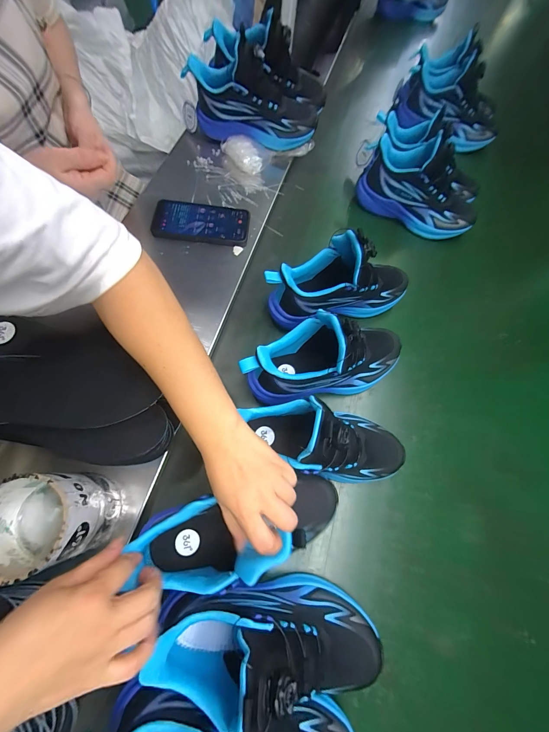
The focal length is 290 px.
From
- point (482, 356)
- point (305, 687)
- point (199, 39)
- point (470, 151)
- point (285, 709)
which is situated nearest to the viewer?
point (285, 709)

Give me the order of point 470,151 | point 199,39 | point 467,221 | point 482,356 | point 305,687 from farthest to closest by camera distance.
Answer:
1. point 470,151
2. point 199,39
3. point 467,221
4. point 482,356
5. point 305,687

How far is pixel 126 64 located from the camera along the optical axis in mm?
679

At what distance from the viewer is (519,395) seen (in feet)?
1.695

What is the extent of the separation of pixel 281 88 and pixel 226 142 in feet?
0.467

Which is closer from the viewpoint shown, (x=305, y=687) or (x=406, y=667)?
(x=305, y=687)

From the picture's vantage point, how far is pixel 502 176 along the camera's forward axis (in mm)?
740

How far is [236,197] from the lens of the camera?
55.9 centimetres

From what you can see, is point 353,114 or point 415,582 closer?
point 415,582

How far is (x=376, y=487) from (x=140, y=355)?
35.9cm

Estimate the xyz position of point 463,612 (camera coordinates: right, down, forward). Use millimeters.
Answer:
(241, 314, 368)

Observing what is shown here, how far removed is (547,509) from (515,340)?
0.947 ft

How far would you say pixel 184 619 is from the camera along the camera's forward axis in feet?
0.874

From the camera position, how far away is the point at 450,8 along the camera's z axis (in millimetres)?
1161

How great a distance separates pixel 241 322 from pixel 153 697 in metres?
0.440

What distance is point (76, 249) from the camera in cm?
20.2

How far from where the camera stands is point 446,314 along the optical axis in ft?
1.740

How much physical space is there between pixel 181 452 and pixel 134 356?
0.675ft

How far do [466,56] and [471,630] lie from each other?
1.122m

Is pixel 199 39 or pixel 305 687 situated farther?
pixel 199 39

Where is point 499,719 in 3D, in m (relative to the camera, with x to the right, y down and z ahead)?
(0.263, 0.413, 0.338)

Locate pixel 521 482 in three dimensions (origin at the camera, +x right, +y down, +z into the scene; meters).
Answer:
(0.389, 0.184, 0.455)

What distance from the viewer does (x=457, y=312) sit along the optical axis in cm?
53.1
